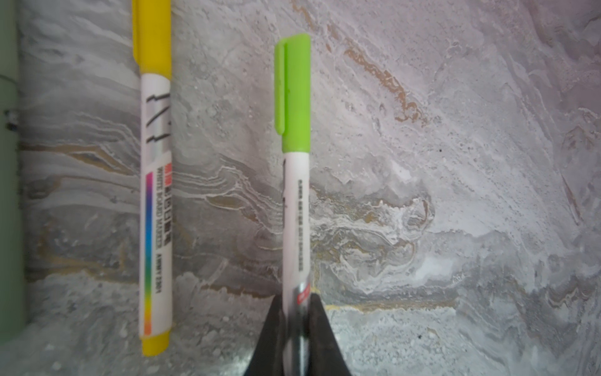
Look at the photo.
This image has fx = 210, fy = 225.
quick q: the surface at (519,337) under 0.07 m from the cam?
no

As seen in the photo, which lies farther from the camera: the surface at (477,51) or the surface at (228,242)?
the surface at (477,51)

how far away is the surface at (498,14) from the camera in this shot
0.175 m

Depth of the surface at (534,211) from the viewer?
0.181 m

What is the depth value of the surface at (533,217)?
0.181 m

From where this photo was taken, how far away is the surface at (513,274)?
0.168 m

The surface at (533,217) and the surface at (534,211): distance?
0.004 m

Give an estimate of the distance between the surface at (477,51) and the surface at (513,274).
0.167 m

